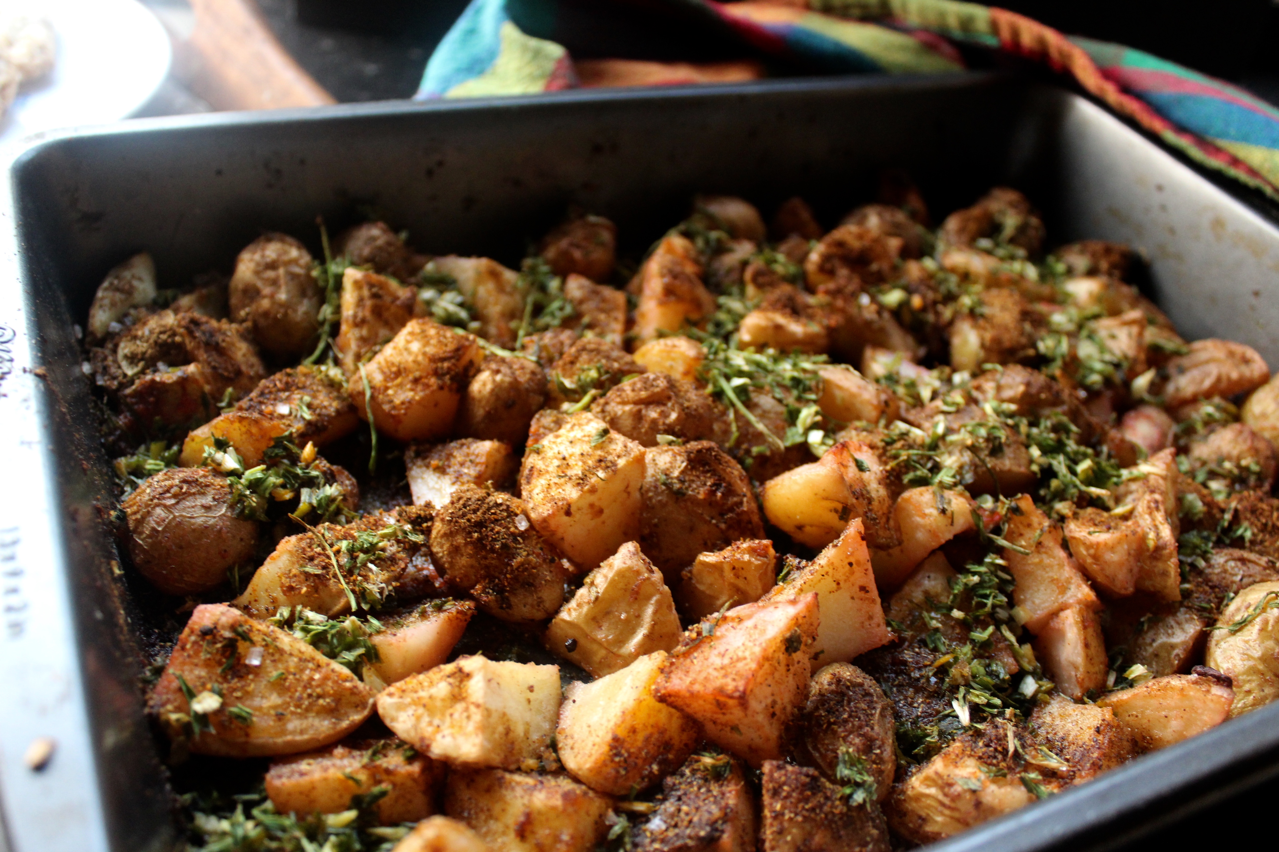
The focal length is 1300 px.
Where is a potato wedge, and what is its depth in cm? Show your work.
Position in the image: (252, 689)
Edge pixels: (160, 676), (370, 712)
Apparent span = sqrt((370 - 160)^2 + (712 - 676)^2) = 213 px
Physical span: about 5.0 cm
Depth = focal length * physical span / apparent span = 1300 * 5.0 / 213 = 30.5 cm
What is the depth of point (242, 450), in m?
0.36
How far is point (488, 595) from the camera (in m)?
0.34
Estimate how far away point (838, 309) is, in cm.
43.3
